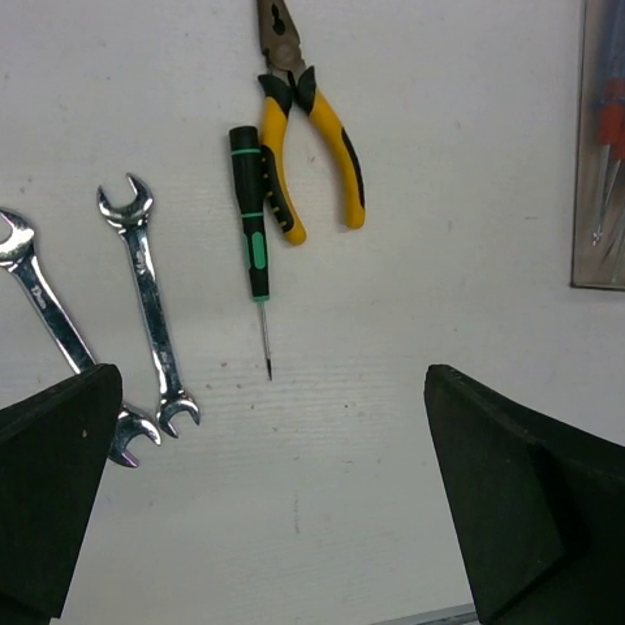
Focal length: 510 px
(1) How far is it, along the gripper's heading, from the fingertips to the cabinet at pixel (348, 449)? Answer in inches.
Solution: Not found
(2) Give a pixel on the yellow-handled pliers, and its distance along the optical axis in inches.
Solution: (332, 129), 11.6in
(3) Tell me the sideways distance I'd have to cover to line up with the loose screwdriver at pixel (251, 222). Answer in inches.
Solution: 0.6in left
